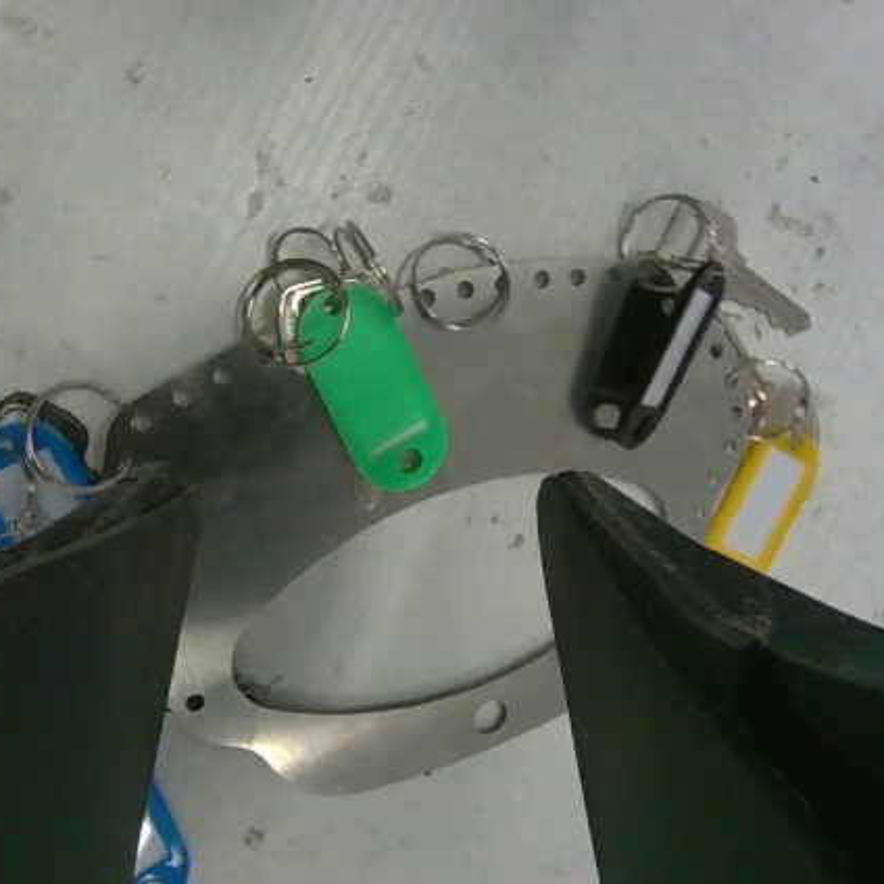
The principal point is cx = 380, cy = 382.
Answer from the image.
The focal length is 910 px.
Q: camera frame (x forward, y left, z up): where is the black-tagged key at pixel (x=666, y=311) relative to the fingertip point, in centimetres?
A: (6.8, -7.1, 3.5)
